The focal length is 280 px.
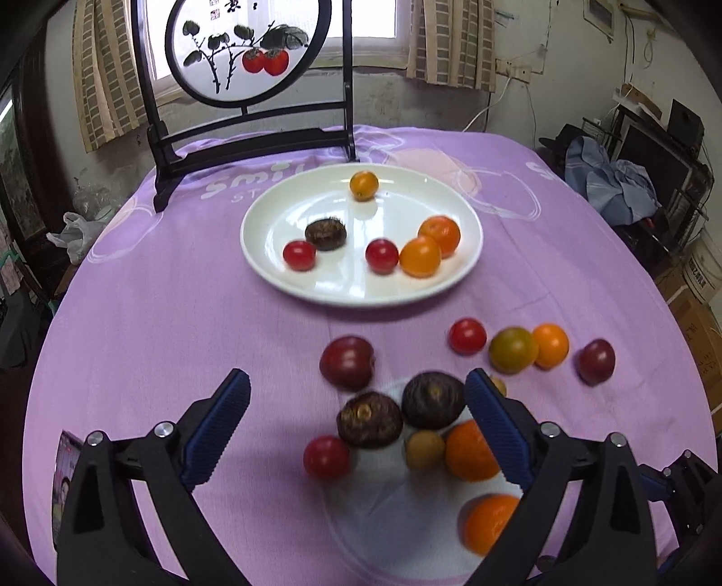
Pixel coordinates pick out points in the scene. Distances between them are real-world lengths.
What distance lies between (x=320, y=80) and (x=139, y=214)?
818 mm

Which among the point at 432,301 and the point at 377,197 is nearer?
the point at 432,301

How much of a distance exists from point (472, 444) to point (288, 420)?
12.5 centimetres

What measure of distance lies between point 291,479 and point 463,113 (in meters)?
1.268

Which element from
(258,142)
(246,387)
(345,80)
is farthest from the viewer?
(258,142)

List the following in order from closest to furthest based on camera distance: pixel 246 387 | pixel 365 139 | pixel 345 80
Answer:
pixel 246 387
pixel 345 80
pixel 365 139

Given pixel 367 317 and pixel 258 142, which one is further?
pixel 258 142

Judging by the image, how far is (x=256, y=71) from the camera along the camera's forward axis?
296 mm

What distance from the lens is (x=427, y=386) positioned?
0.177m

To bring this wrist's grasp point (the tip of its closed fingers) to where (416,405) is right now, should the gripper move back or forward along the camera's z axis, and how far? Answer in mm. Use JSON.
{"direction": "forward", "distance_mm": 38}

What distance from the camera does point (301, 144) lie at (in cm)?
41.7

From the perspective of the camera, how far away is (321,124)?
0.930m

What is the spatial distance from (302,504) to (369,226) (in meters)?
0.279

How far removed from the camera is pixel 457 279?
21.6 centimetres

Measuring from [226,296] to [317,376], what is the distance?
12.5 cm

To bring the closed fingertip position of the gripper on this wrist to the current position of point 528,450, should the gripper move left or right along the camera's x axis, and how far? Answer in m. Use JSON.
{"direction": "right", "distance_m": 0.050}

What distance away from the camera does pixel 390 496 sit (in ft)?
0.480

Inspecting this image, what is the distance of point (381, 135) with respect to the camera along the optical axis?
499 mm

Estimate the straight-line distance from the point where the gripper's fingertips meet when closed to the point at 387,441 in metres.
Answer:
0.065

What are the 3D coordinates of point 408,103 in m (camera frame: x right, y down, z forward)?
(0.203, -0.764, 0.887)

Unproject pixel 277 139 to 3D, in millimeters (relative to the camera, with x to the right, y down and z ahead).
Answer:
(-135, -269, 405)

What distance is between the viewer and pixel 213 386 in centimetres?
19.3

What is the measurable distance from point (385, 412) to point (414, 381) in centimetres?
3.1

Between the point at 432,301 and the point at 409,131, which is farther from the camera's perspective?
the point at 409,131

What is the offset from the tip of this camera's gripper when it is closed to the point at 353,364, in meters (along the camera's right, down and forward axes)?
(-0.002, 0.010, 0.047)

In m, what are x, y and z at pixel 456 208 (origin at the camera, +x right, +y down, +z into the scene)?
(0.121, -0.106, 0.309)

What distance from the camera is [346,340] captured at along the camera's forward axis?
0.606ft
